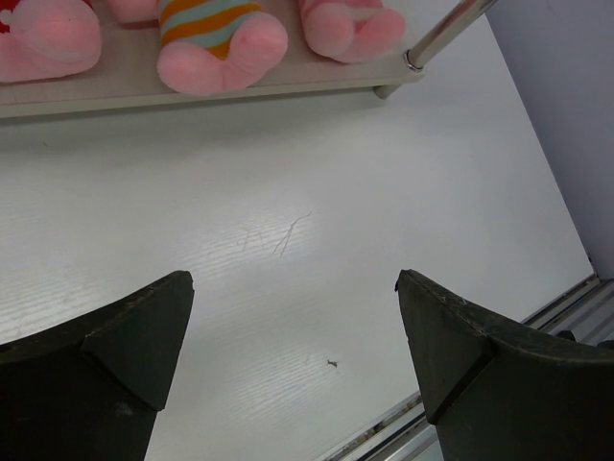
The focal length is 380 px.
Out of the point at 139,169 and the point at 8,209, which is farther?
the point at 139,169

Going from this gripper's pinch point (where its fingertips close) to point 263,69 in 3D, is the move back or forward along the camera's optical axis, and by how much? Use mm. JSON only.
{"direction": "forward", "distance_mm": 124}

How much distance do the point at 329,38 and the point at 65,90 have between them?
0.697 ft

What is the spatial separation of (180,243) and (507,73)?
0.638m

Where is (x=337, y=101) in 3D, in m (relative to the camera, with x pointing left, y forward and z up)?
(-0.034, 0.462, 0.166)

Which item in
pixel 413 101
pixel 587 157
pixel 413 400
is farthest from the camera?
pixel 587 157

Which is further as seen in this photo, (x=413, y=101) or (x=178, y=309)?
(x=413, y=101)

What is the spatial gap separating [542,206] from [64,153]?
66.0 centimetres

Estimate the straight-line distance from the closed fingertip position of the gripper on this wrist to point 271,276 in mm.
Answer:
223

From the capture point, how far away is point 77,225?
0.303m

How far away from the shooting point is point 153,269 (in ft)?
1.056

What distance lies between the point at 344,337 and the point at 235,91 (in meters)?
0.261

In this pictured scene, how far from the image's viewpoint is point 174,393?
1.006 ft

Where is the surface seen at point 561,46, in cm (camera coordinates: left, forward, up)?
(-43.0, 63.4, 32.3)

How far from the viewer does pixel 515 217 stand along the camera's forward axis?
57.0 cm

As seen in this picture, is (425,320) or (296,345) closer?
(425,320)

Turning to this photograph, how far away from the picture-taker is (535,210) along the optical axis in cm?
60.0

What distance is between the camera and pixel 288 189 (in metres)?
0.401

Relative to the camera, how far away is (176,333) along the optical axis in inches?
5.19

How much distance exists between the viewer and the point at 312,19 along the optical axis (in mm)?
329

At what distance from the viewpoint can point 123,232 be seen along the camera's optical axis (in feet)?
1.043

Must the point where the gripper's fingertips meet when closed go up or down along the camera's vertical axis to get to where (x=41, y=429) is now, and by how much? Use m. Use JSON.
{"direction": "down", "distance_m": 0.019}

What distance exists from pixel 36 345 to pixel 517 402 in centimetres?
9.5

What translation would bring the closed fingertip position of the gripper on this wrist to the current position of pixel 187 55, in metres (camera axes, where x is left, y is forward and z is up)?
(0.077, 0.102, 0.138)

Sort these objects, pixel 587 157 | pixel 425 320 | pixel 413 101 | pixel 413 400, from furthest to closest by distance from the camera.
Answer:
pixel 587 157 → pixel 413 101 → pixel 413 400 → pixel 425 320

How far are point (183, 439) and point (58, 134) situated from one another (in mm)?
273

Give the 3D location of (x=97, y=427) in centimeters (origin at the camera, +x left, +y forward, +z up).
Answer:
(4.8, 8.4, -4.3)
